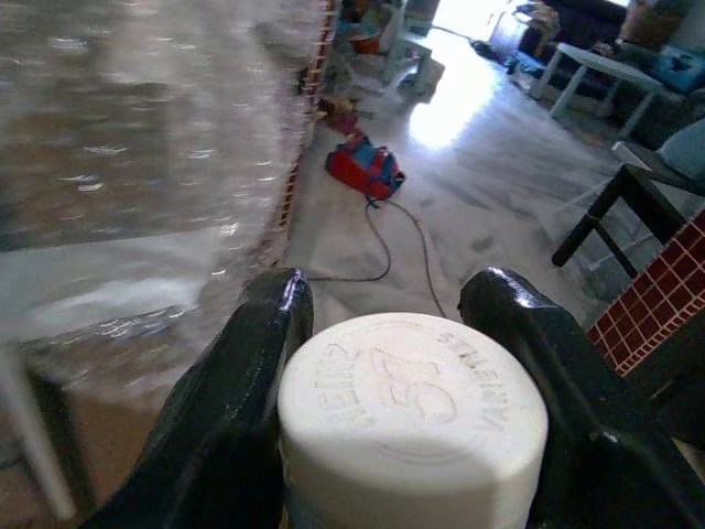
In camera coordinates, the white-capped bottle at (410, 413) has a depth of 5.9 cm.
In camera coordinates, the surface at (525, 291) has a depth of 8.3 cm.
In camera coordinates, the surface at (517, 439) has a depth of 5.7 cm.
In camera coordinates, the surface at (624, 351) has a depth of 101.2 cm.
